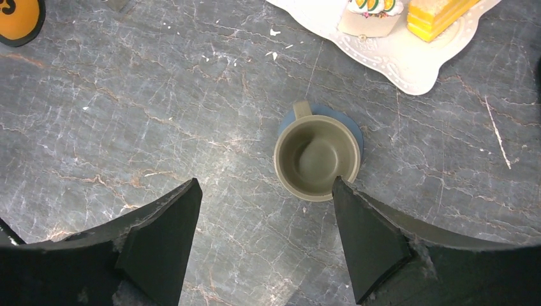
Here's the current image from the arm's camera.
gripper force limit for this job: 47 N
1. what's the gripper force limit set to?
the gripper force limit is set to 47 N.
2. please estimate depth for the cup at 317,159
Measure in cm. Digits only.
26.6
3. Which one is more distant from the lens: the spot at 408,64 or point 337,189?
spot at 408,64
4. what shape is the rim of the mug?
the rim of the mug is round.
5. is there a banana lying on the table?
no, there isn't.
6. Work out how far point 105,14 is from the camera's viewpoint. Measure in cm. Digits only.
31.8
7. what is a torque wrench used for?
it's used to tighten bolts or nuts to a specific torque.
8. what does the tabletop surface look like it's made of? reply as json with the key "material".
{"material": "dark stone or a marble-look surface"}
